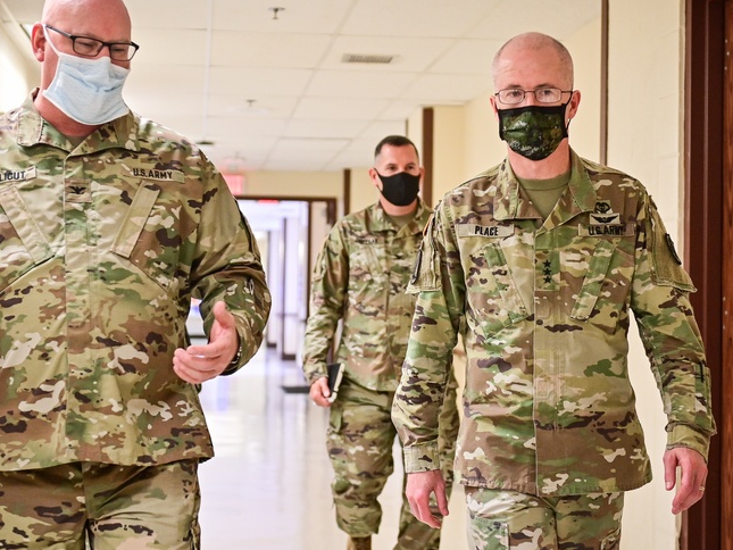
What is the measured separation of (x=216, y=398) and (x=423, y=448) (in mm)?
8944

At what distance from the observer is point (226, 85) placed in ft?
22.5

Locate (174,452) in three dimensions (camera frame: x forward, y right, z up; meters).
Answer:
(1.85, -0.36, -0.34)

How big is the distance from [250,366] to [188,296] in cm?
1405

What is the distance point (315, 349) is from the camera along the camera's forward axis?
372 cm

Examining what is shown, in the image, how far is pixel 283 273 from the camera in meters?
19.2

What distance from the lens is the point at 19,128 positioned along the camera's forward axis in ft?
6.32

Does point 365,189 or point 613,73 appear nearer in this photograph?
point 613,73

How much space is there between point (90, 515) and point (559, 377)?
3.21 feet

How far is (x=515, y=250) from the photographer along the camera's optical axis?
6.94ft

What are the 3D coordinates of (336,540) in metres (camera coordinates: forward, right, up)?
(4.73, -0.14, -1.28)

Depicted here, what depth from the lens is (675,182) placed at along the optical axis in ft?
11.2

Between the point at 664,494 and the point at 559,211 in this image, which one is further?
the point at 664,494

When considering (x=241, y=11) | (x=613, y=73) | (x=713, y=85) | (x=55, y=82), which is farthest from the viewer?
(x=241, y=11)

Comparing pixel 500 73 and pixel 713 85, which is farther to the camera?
pixel 713 85

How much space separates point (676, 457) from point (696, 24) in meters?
1.87

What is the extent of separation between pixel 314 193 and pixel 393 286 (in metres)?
8.46

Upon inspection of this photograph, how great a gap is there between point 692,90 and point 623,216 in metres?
1.43

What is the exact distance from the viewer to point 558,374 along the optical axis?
2061 mm

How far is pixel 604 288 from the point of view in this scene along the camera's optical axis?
6.87ft

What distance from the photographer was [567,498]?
80.5 inches

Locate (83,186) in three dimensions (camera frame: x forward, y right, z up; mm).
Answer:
(1896, -548, 171)

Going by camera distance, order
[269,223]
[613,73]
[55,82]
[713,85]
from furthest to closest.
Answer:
1. [269,223]
2. [613,73]
3. [713,85]
4. [55,82]
